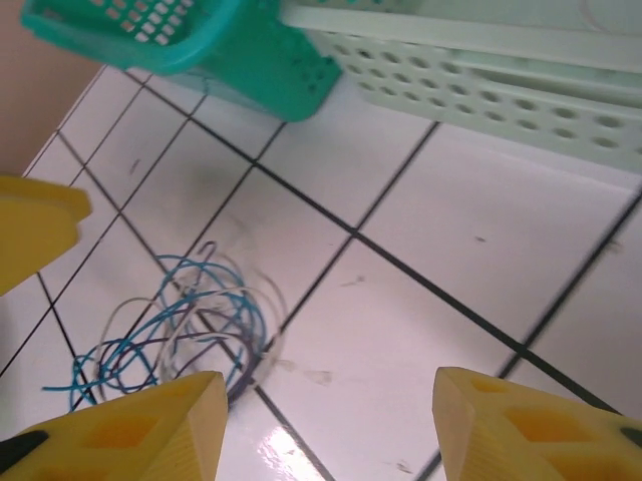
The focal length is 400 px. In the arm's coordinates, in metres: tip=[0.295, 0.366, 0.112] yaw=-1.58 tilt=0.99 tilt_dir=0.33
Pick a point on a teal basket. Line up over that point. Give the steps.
Teal basket: at (228, 49)
Where the gripper would land: (431, 408)
Gap right in the image: about -0.046 m
Gap up in the image: about 0.146 m
Image right, in the arm's axes = (cos(yaw), sin(yaw)) = (cos(-1.58), sin(-1.58)) = (-0.009, -1.000)
Image up, in the arm's axes = (-sin(yaw), cos(yaw)) = (1.000, -0.009)
Move = gap right * image right + gap up * image up = -0.046 * (-0.009, -1.000) + 0.146 * (1.000, -0.009) = (0.146, 0.045) m
New position = tip + move = (0.295, 0.366) + (0.146, 0.045) = (0.441, 0.411) m
Distance to move = sqrt(0.146^2 + 0.045^2) = 0.153 m
Lined up to begin with (within 0.02 m)? 0.153 >= 0.02, so no
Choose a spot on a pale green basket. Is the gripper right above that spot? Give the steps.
Pale green basket: at (560, 95)
Where the gripper would land: (431, 408)
Gap right in the image: about 0.073 m
Gap up in the image: about 0.098 m
Image right, in the arm's axes = (cos(yaw), sin(yaw)) = (cos(-1.58), sin(-1.58)) = (-0.009, -1.000)
Image up, in the arm's axes = (-sin(yaw), cos(yaw)) = (1.000, -0.009)
Move = gap right * image right + gap up * image up = 0.073 * (-0.009, -1.000) + 0.098 * (1.000, -0.009) = (0.097, -0.074) m
New position = tip + move = (0.295, 0.366) + (0.097, -0.074) = (0.392, 0.292) m
Distance to move = sqrt(0.097^2 + (-0.074)^2) = 0.122 m
Lined up (within 0.02 m)? 0.122 >= 0.02, so no
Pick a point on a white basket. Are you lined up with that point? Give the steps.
White basket: at (572, 110)
Where the gripper would land: (431, 408)
Gap right in the image: about 0.076 m
Gap up in the image: about 0.097 m
Image right, in the arm's axes = (cos(yaw), sin(yaw)) = (cos(-1.58), sin(-1.58)) = (-0.009, -1.000)
Image up, in the arm's axes = (-sin(yaw), cos(yaw)) = (1.000, -0.009)
Move = gap right * image right + gap up * image up = 0.076 * (-0.009, -1.000) + 0.097 * (1.000, -0.009) = (0.096, -0.077) m
New position = tip + move = (0.295, 0.366) + (0.096, -0.077) = (0.391, 0.289) m
Distance to move = sqrt(0.096^2 + (-0.077)^2) = 0.123 m
Lined up (within 0.02 m)? 0.123 >= 0.02, so no
